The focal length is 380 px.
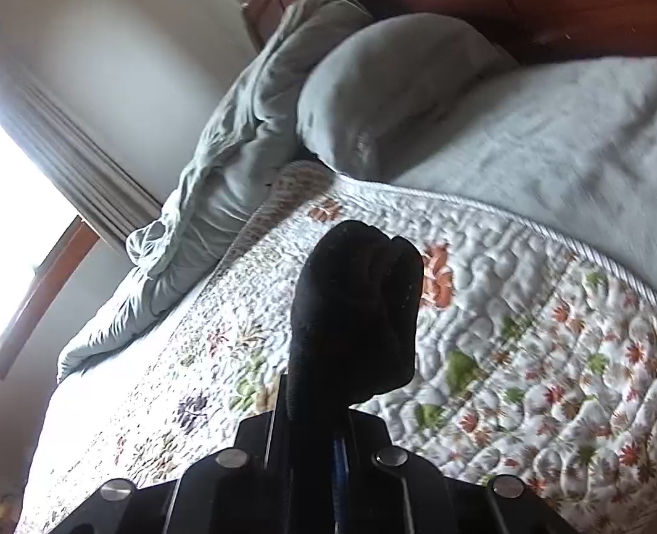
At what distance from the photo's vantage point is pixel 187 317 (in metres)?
0.797

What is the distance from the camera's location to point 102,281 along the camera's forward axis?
2021 millimetres

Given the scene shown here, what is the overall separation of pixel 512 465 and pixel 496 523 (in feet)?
0.570

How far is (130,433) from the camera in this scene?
2.031ft

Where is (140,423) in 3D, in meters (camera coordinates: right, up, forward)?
(-0.357, -0.296, 0.613)

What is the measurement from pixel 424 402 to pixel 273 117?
68.1 centimetres

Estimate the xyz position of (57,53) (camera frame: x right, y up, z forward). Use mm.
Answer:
(-1586, 1317, 1561)

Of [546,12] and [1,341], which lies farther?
[1,341]

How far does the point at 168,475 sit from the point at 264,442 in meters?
0.444

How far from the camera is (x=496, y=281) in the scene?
28.5 centimetres

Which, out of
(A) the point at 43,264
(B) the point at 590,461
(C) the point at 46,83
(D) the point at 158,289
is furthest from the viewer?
(A) the point at 43,264

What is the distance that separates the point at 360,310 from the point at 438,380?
0.654 ft

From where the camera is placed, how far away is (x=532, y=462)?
18.4cm

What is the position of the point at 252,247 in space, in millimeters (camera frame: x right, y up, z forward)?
(-158, 42, 782)

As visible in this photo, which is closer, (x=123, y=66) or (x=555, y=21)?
(x=555, y=21)

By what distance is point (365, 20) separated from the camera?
778 mm

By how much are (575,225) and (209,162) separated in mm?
748

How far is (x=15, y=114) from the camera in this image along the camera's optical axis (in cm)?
145.8

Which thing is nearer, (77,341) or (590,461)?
(590,461)

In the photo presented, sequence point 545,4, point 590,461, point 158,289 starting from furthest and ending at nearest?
1. point 158,289
2. point 545,4
3. point 590,461

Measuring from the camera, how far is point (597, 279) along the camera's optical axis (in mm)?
224

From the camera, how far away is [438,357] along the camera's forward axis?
0.922 feet

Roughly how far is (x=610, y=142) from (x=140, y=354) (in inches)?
44.22
